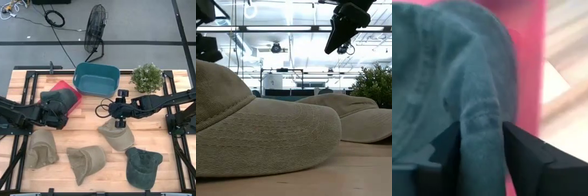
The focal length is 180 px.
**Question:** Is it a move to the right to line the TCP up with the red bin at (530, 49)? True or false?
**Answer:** True.

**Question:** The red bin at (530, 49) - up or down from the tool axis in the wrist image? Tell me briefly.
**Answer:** That's a move up.

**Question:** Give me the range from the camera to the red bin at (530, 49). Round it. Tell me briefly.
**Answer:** That's 9 in.

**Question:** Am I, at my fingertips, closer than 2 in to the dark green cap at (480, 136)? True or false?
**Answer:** True.

